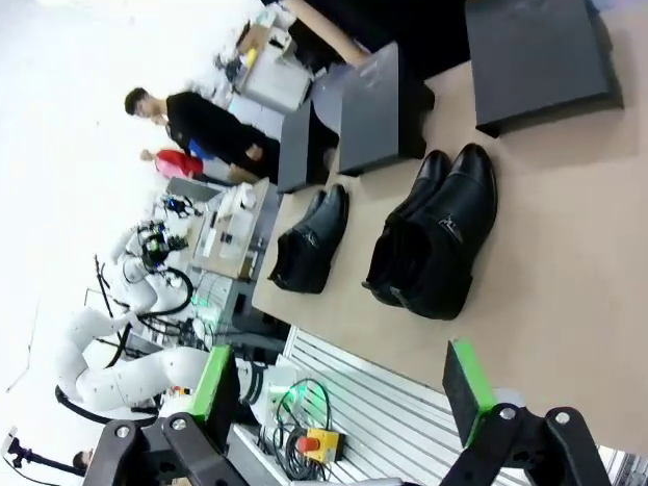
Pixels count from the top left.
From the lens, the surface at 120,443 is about 8.1 centimetres away.
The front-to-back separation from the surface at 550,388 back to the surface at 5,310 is 308.5 centimetres.
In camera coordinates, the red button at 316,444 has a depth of 78.2 centimetres.
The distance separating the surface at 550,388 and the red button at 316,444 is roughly 59.7 centimetres.
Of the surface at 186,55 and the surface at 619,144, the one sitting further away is the surface at 186,55.
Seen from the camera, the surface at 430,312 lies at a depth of 49.1 centimetres.
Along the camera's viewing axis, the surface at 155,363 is 88.3 centimetres out.
